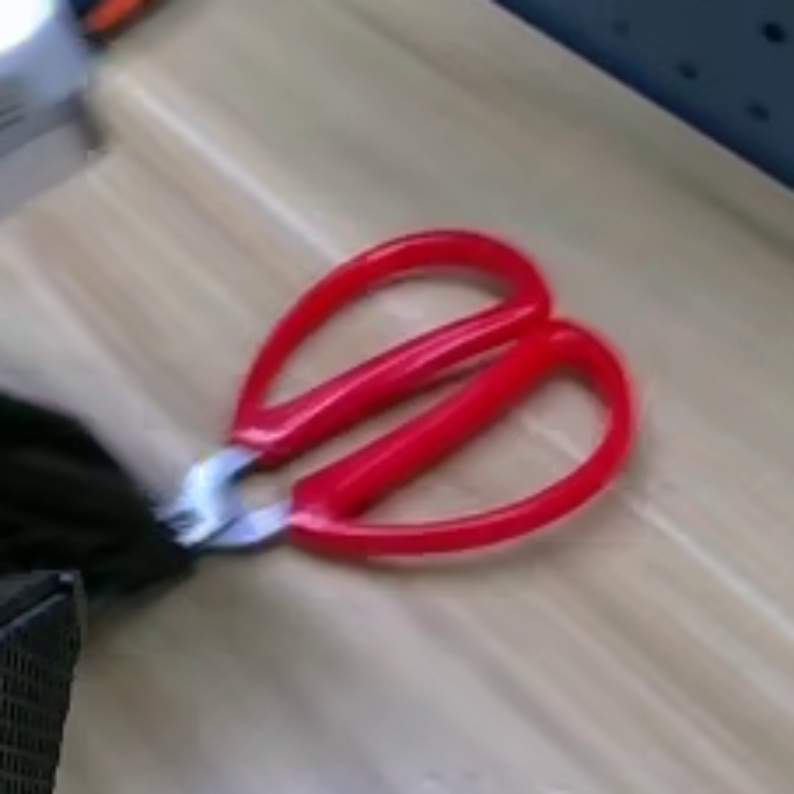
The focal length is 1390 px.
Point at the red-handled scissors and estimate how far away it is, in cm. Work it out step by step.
Pixel: (512, 344)
Opposite edges: (237, 403), (628, 383)
Span in pixels = sqrt((628 - 237)**2 + (403 - 383)**2) = 392 px
Physical span ~ 9.3 cm
Depth = focal length * physical span / span in pixels = 1390 * 9.3 / 392 = 33.0 cm
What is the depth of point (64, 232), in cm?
36.9
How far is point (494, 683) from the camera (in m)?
0.287
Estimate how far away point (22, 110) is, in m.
0.207
